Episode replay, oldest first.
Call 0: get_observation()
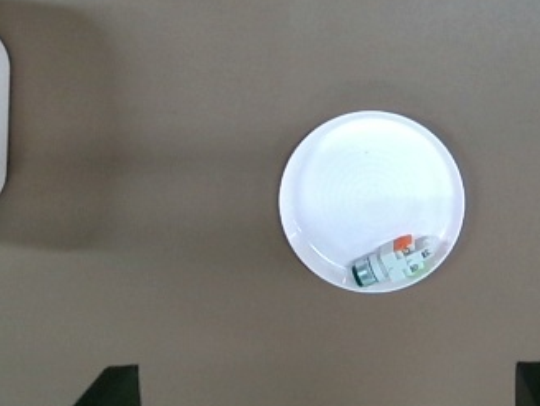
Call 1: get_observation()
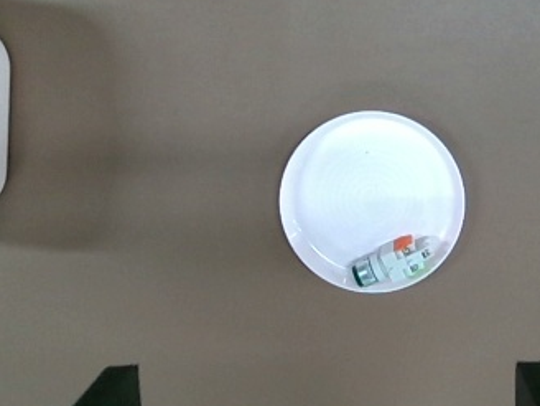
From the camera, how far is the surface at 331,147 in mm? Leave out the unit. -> 634
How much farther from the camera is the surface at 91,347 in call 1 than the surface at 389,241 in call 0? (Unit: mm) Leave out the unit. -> 102
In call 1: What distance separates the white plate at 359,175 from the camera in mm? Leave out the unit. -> 634
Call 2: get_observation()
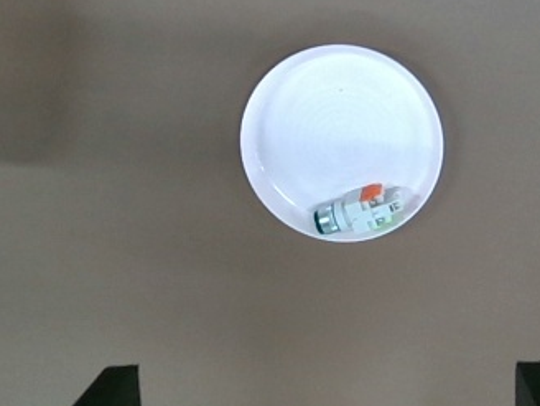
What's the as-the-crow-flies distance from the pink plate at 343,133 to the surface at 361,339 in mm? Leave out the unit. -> 216
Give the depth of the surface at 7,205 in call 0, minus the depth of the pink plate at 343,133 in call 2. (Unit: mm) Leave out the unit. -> 152
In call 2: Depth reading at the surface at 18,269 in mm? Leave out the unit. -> 716
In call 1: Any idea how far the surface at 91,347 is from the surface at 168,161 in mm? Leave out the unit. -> 226
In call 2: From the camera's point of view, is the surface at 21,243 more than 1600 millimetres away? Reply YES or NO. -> NO
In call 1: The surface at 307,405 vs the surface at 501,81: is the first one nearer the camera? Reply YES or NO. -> NO
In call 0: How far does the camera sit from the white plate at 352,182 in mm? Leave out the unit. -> 637
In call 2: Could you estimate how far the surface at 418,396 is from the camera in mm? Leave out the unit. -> 661
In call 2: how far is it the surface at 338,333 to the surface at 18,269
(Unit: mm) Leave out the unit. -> 338
